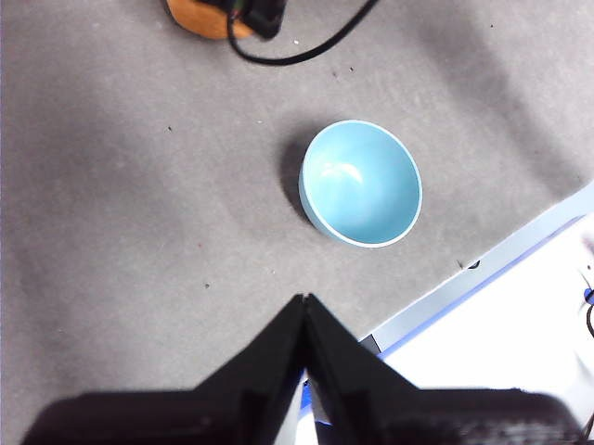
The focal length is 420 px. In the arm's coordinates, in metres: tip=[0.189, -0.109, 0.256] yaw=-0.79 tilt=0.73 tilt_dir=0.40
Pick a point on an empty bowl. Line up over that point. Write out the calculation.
Empty bowl: at (361, 182)
Going straight down, the gripper lands at: (209, 348)
Offset right in the image ~ 0.140 m
Offset up in the image ~ 0.163 m
Image right, in the arm's axes = (cos(yaw), sin(yaw)) = (cos(-0.79), sin(-0.79)) = (0.704, -0.710)
Image up, in the arm's axes = (-sin(yaw), cos(yaw)) = (0.710, 0.704)
Move = offset right * image right + offset up * image up = 0.140 * (0.704, -0.710) + 0.163 * (0.710, 0.704) = (0.214, 0.015) m
New position = tip + move = (0.189, -0.109) + (0.214, 0.015) = (0.403, -0.094) m
Length of the move = sqrt(0.214**2 + 0.015**2) = 0.215 m
Already lined up (within 0.02 m)? 0.215 >= 0.02, so no
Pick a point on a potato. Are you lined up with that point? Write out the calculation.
Potato: at (200, 20)
Going straight down, the gripper lands at: (209, 348)
Offset right in the image ~ -0.032 m
Offset up in the image ~ 0.286 m
Image right, in the arm's axes = (cos(yaw), sin(yaw)) = (cos(-0.79), sin(-0.79)) = (0.704, -0.710)
Image up, in the arm's axes = (-sin(yaw), cos(yaw)) = (0.710, 0.704)
Move = offset right * image right + offset up * image up = -0.032 * (0.704, -0.710) + 0.286 * (0.710, 0.704) = (0.181, 0.224) m
New position = tip + move = (0.189, -0.109) + (0.181, 0.224) = (0.370, 0.115) m
Length of the move = sqrt(0.181**2 + 0.224**2) = 0.288 m
Lined up (within 0.02 m)? 0.288 >= 0.02, so no
